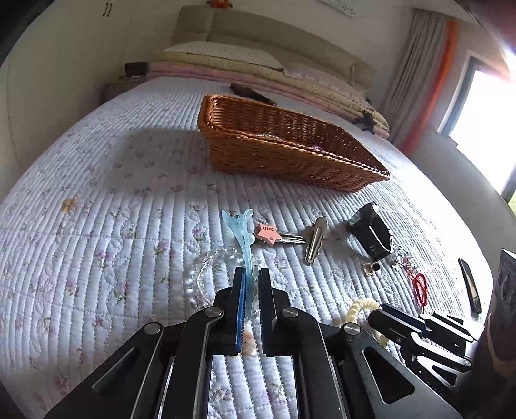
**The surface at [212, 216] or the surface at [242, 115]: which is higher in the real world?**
surface at [242, 115]

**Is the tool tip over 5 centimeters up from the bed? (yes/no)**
No

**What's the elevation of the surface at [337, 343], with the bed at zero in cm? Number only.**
6.6

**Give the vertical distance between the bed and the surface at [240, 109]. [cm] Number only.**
4.7

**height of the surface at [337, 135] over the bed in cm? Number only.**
5.1

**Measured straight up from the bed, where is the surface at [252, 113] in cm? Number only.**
4.4

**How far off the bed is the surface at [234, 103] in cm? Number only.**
5.6

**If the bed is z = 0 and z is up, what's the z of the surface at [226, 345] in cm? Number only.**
5.3

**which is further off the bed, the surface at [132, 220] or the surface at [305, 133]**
surface at [305, 133]

